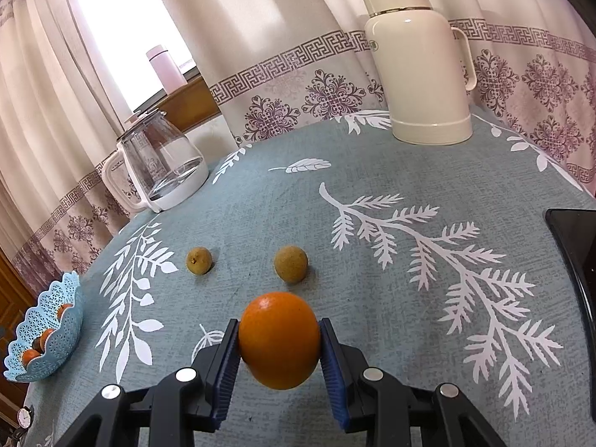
If the camera may only move in a straight line, which of the larger yellow-orange fruit near (278, 334) or the small yellow-green fruit near (290, 262) is the longer trip to bump? the small yellow-green fruit
In a depth map coloured red for near and blue for far, would the small yellow-green fruit near (290, 262) be bluer than the larger yellow-orange fruit near (278, 334)? yes
For someone facing the lens head-on, which arm, left or right, would have to reach across their body to touch the light blue lattice basket near (63, 294)? left
Pushing it away from the image centre, which direction does the light blue lattice basket near (63, 294) go: right or left? left
